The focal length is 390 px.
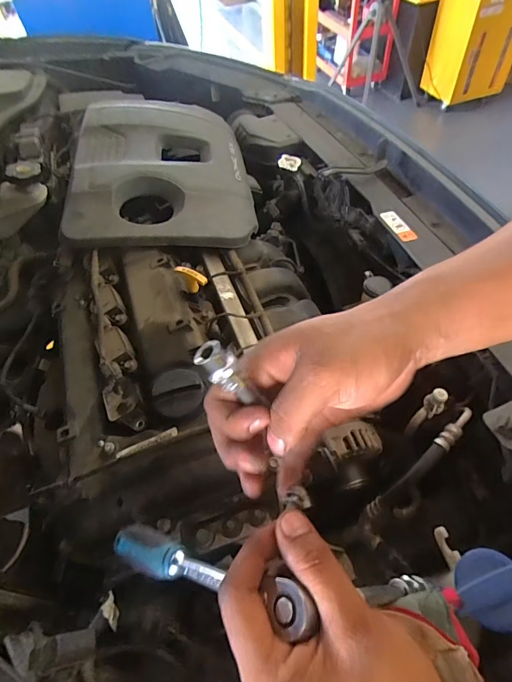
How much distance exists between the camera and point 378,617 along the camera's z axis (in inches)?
7.44

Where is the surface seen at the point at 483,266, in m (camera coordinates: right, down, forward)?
(0.152, -0.050, 0.261)

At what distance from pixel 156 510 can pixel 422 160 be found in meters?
0.687

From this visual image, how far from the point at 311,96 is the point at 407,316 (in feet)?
2.830

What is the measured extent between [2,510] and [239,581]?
0.973 metres

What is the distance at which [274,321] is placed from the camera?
58.6cm

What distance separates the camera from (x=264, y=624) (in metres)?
0.187

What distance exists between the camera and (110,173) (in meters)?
0.657

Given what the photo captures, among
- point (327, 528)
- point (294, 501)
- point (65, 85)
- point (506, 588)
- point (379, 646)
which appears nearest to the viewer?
point (379, 646)

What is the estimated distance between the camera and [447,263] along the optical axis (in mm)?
268

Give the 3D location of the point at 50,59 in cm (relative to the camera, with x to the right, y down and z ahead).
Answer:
(-53.1, -72.7, 100.4)

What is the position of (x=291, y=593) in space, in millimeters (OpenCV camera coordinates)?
(18, 126, 194)

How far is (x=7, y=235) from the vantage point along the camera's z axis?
2.528 ft

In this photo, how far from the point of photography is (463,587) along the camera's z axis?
0.350 meters

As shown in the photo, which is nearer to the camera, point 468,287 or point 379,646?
point 379,646

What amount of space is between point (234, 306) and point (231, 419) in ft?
1.197

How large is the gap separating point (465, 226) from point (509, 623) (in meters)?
0.509

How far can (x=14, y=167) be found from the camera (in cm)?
68.1

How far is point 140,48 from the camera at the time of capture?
1053mm

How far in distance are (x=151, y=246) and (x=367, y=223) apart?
357mm

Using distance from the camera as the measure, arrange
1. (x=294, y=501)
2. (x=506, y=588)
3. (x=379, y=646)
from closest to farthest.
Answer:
(x=379, y=646) → (x=294, y=501) → (x=506, y=588)

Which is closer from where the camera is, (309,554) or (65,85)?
(309,554)

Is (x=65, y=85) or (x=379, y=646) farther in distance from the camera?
(x=65, y=85)
